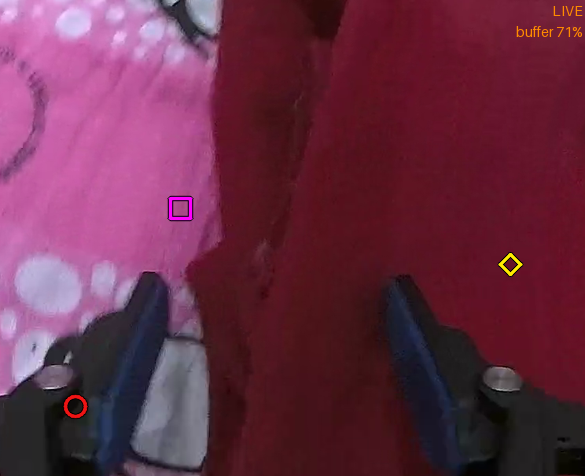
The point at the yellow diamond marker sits 0.131 meters from the camera.
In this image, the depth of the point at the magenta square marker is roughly 0.145 meters.
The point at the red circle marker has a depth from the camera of 0.075 meters.
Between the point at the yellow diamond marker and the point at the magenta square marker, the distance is 0.100 meters.
